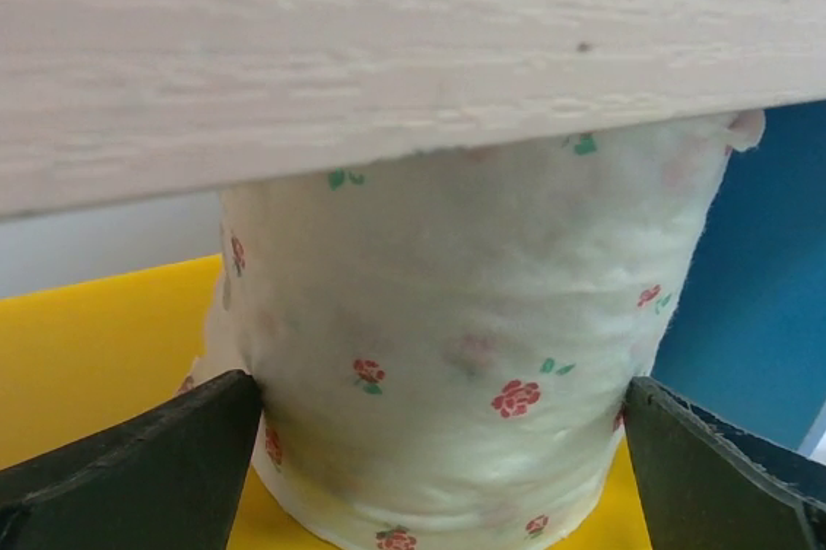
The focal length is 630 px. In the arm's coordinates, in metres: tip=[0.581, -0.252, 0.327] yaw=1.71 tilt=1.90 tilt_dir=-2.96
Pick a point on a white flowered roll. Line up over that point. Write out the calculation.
White flowered roll: pixel (453, 282)
Where the gripper would land: (424, 496)
Gap right in the picture ≈ -0.001 m
Gap up in the picture ≈ -0.029 m, after correcting for the viewing angle (in raw pixels, the point is above the landing spot)
Picture right, in the arm's axes = (cos(yaw), sin(yaw)) = (cos(1.71), sin(1.71)) = (-0.139, 0.990)
Picture up, in the arm's axes = (-sin(yaw), cos(yaw)) = (-0.990, -0.139)
Move = gap right * picture right + gap up * picture up = -0.001 * (-0.139, 0.990) + (-0.029) * (-0.990, -0.139) = (0.029, 0.003) m
Target = tip + move = (0.581, -0.252) + (0.029, 0.003) = (0.610, -0.249) m
Distance to move = sqrt(0.029^2 + 0.003^2) = 0.029 m
Lined up to begin with (within 0.02 m)? 0.029 >= 0.02, so no
